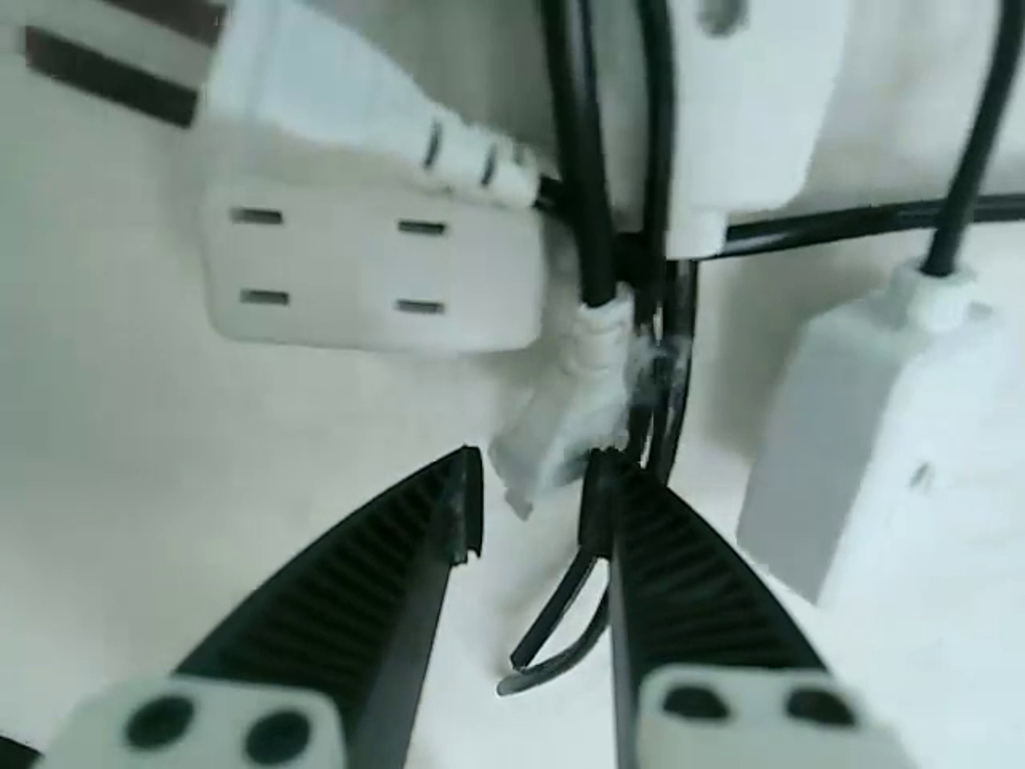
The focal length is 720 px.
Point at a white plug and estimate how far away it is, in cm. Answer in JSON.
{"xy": [891, 377], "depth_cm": 9.6}
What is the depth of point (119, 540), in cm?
16.0
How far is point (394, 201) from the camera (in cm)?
9.6
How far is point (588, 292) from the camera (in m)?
0.102
